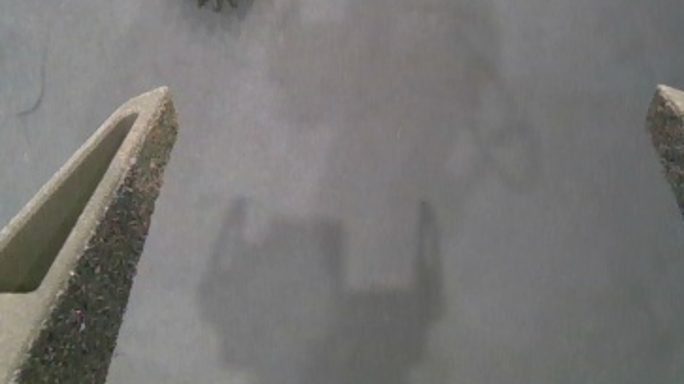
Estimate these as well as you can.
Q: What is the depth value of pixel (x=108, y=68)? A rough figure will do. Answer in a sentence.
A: From the viewpoint of this photo, pixel (x=108, y=68) is 335 mm away.
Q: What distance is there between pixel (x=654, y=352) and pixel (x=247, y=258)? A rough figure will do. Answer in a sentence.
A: As the crow flies, pixel (x=654, y=352) to pixel (x=247, y=258) is 242 mm.
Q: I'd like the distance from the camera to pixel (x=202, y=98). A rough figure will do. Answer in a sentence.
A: Pixel (x=202, y=98) is at a depth of 340 mm.
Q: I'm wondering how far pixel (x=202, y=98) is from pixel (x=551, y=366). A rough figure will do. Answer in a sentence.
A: distance from pixel (x=551, y=366) to pixel (x=202, y=98) is roughly 249 mm
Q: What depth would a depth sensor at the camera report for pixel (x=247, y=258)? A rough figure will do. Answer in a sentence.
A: From the viewpoint of this photo, pixel (x=247, y=258) is 341 mm away.
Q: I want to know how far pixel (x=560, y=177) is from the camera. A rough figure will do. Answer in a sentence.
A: Pixel (x=560, y=177) is at a depth of 359 mm.
